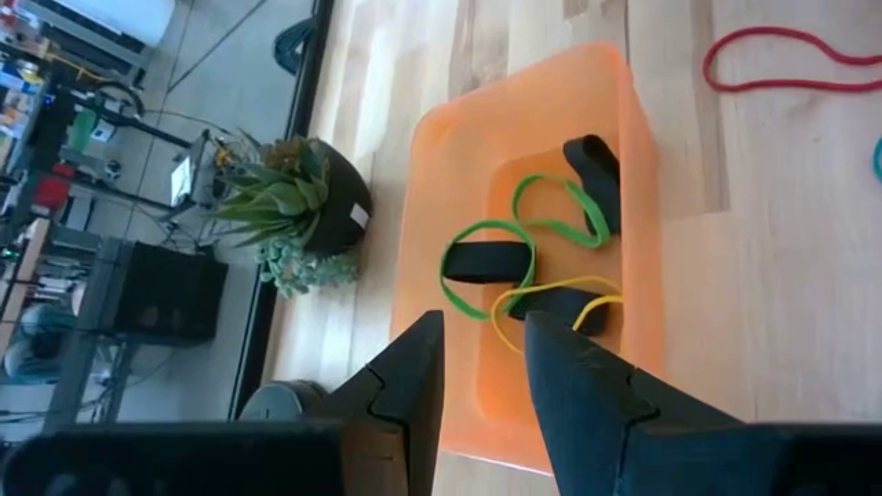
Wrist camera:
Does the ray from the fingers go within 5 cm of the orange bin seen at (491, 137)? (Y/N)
Y

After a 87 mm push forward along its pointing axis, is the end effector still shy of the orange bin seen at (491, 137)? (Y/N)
Y

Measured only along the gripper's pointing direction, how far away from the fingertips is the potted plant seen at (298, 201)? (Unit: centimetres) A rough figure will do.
21 cm along the approach axis.

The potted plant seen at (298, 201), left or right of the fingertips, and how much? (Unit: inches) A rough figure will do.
Should be 4 in left.

